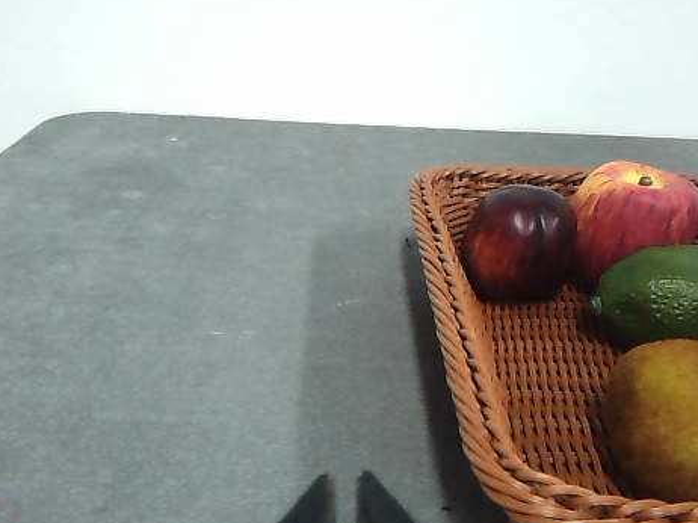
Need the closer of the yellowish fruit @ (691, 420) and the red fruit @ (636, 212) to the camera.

The yellowish fruit.

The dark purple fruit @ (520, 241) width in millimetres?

About 60 mm.

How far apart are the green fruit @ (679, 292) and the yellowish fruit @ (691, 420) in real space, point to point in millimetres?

About 99 mm.

